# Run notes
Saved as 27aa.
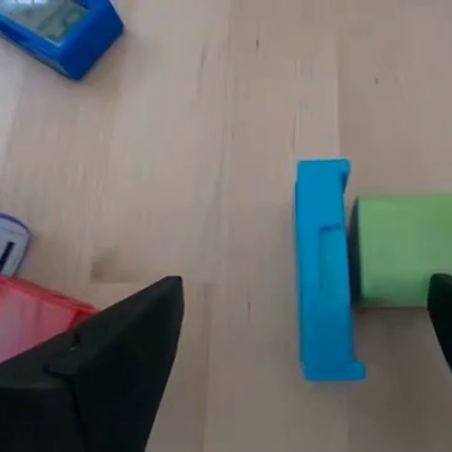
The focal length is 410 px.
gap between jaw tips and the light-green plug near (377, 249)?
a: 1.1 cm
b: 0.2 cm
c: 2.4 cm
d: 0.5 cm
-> c: 2.4 cm
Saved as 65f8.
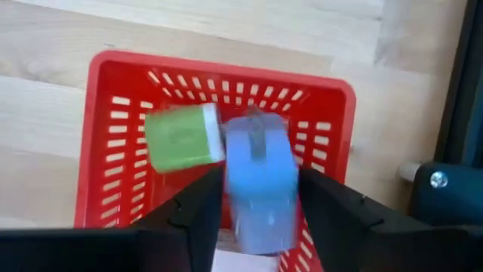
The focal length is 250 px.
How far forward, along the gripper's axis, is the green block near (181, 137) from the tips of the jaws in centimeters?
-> 1.9 cm.
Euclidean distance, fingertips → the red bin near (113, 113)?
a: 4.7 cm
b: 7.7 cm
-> b: 7.7 cm
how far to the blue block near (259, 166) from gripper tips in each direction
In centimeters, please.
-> 0.3 cm to the left; 0.7 cm up; 0.4 cm back.
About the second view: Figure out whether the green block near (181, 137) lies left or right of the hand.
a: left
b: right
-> a: left
